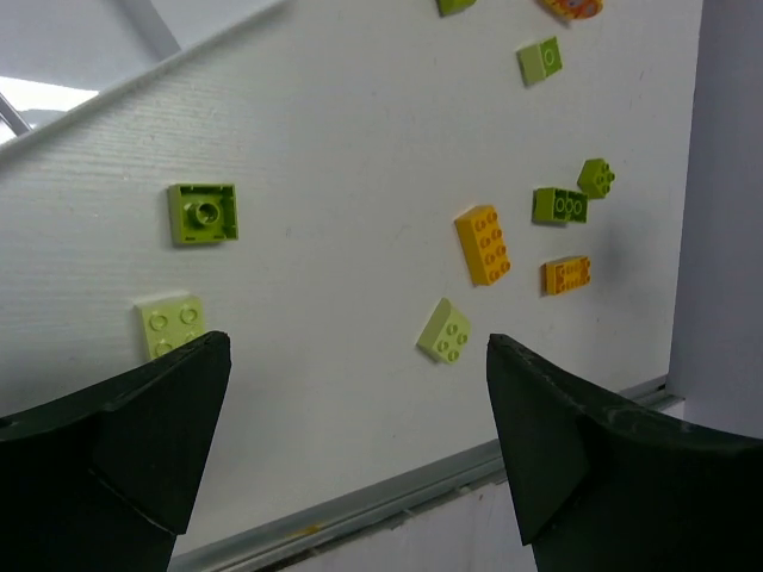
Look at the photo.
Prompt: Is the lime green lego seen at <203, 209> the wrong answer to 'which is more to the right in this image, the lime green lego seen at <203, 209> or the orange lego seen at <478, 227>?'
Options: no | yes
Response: yes

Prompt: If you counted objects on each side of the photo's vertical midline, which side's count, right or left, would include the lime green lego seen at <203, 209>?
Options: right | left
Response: left

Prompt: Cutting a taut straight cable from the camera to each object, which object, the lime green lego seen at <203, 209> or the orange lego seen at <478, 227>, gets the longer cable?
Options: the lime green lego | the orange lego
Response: the orange lego

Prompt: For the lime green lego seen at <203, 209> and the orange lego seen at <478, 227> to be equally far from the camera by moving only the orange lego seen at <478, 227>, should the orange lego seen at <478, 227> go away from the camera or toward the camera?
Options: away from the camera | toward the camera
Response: toward the camera

